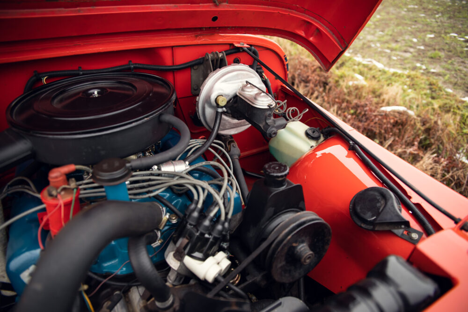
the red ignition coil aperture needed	69 mm
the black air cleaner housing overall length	369 mm
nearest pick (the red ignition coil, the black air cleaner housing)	the red ignition coil
